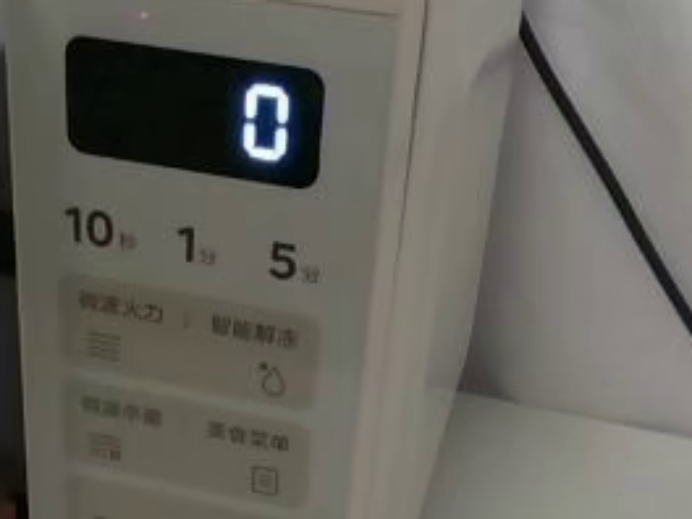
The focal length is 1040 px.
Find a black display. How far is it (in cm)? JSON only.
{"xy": [158, 106], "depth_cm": 20.3}
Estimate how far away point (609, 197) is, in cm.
49.2
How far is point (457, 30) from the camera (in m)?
0.234
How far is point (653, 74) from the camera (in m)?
0.460
